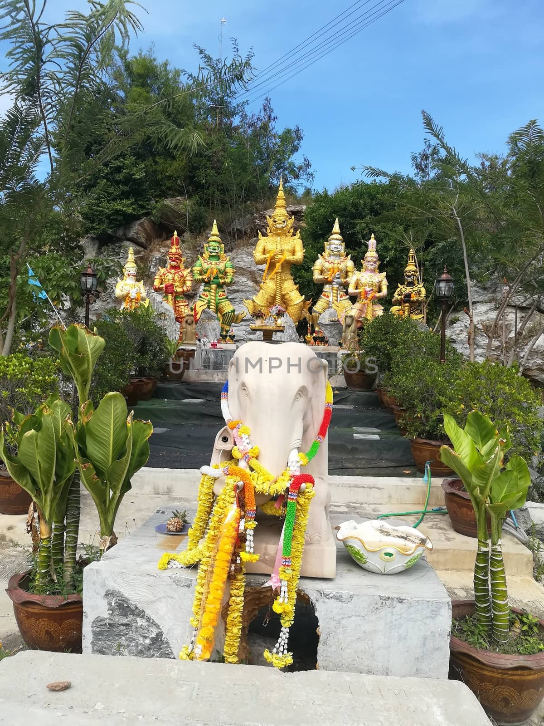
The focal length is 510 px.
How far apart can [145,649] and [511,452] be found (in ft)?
9.76

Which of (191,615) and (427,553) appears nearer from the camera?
(191,615)

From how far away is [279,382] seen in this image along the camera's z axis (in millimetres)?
2162

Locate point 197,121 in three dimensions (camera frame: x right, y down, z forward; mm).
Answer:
(-3100, -10097, 21344)

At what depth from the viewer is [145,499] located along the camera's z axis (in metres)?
4.59

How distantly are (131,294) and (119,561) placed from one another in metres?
10.3

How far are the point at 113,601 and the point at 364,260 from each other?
10.0m

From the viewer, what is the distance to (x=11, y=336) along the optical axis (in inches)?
211

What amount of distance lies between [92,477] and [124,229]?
62.1 ft

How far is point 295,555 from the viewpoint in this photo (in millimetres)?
2062

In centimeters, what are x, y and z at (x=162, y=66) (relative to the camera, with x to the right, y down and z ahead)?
(-478, -1294, 2228)

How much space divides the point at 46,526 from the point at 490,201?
5.57m

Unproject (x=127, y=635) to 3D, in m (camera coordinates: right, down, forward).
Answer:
(-0.62, 1.17, 2.20)

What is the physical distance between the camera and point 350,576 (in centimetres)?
226

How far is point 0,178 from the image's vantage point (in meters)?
5.08

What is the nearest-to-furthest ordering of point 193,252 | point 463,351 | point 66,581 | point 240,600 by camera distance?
1. point 240,600
2. point 66,581
3. point 463,351
4. point 193,252

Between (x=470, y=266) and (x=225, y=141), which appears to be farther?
(x=225, y=141)

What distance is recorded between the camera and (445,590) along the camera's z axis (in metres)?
2.15

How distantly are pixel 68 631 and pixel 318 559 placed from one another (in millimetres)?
1251

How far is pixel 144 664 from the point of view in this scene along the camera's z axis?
70.7 inches

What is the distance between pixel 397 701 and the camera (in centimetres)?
166

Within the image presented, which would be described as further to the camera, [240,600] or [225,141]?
[225,141]

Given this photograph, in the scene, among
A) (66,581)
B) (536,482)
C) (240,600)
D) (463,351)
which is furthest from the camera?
(463,351)
